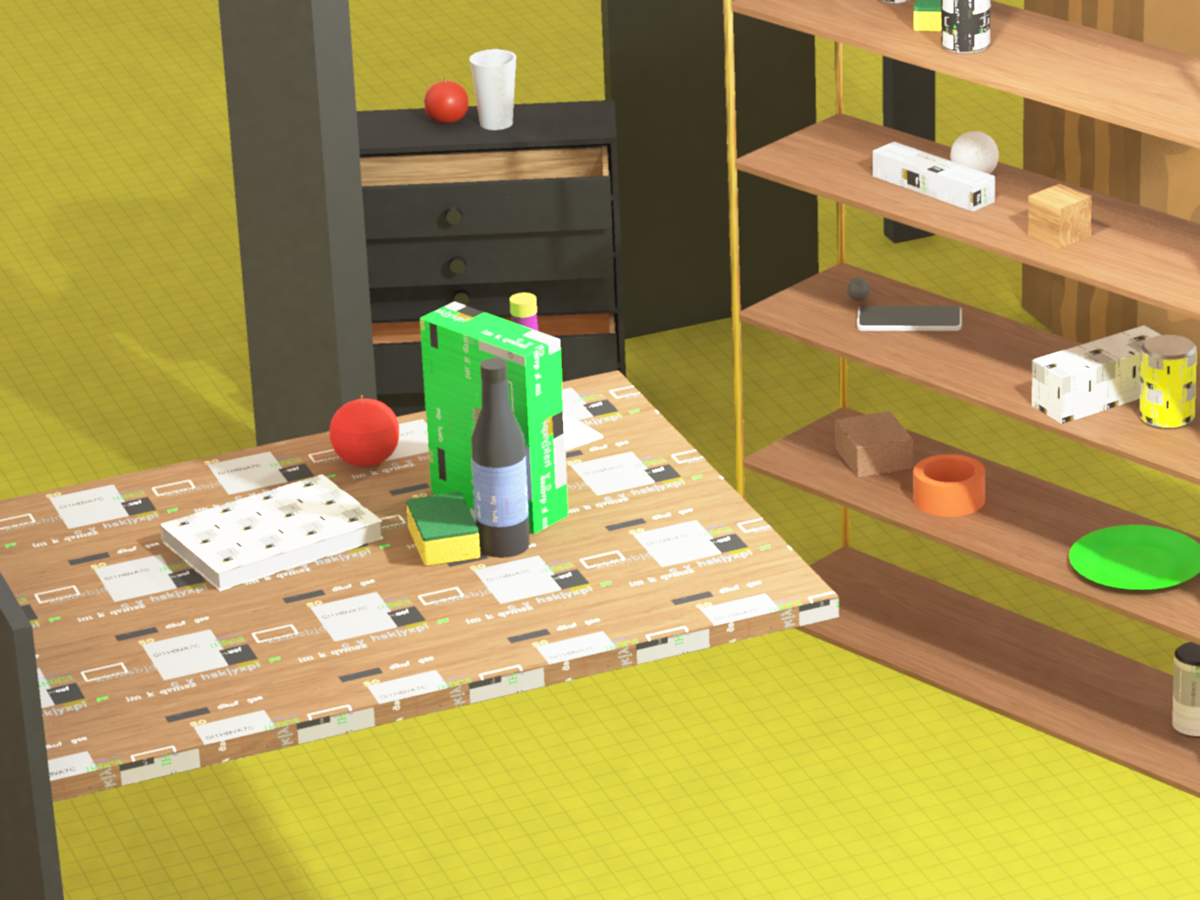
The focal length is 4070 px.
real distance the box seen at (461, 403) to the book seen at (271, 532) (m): 0.26
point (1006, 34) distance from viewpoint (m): 5.53
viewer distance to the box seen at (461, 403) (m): 4.69
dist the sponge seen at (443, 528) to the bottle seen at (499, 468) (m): 0.10
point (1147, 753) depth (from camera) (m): 5.67
